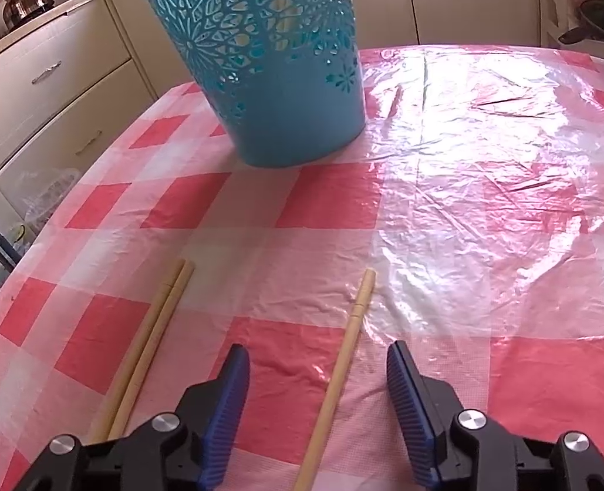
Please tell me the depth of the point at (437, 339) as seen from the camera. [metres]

0.13 metres.

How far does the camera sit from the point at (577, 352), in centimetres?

10 centimetres.

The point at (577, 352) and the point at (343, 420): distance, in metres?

0.09 metres.

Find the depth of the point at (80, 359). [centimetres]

17 centimetres.

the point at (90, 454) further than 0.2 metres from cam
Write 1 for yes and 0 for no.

0

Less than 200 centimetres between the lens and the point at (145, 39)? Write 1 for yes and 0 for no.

1

